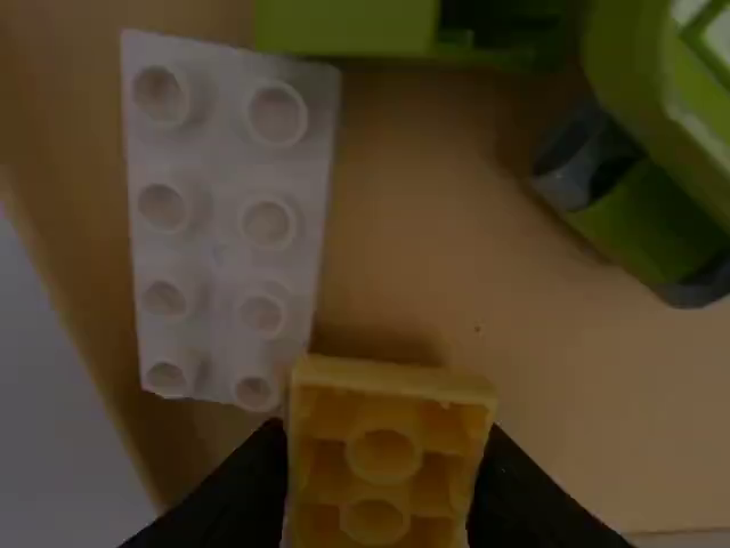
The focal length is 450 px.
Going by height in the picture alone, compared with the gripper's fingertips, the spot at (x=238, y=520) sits lower.
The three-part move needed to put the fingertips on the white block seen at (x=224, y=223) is 2.6 cm left, 4.8 cm up and 0.2 cm forward.
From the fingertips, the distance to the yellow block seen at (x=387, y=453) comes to 2.6 cm.
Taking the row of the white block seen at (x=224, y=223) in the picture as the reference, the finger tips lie below it.
